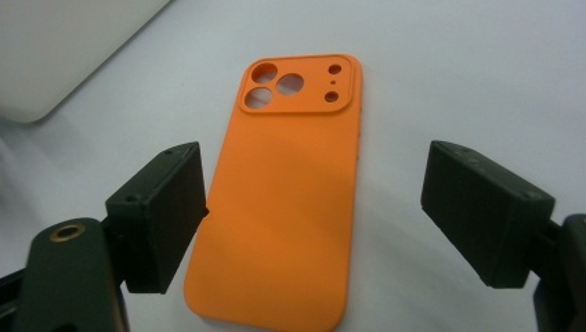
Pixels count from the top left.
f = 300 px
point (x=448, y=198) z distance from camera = 9.0 centimetres
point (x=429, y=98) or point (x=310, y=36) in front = point (x=429, y=98)
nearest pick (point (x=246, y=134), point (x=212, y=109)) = point (x=246, y=134)
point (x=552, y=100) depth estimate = 15.3 centimetres
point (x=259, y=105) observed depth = 17.8 centimetres
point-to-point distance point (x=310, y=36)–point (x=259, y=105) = 7.3 centimetres
